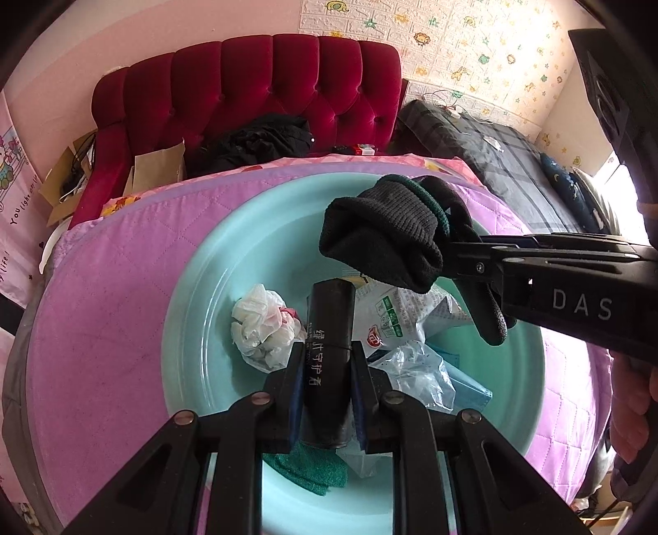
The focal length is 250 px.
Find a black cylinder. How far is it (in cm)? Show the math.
Position in the image: (325, 418)
Endpoints: (304, 362), (350, 364)
Apparent size = √((350 - 304)² + (364 - 362)²) = 46 px
Real size ≈ 1.9 cm
Distance from the camera = focal length × real size / apparent size = 250 × 1.9 / 46 = 10.3 cm
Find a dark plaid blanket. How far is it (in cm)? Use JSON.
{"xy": [513, 175], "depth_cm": 87.1}
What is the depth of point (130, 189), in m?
0.64
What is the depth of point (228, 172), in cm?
34.4
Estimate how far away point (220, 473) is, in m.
0.04
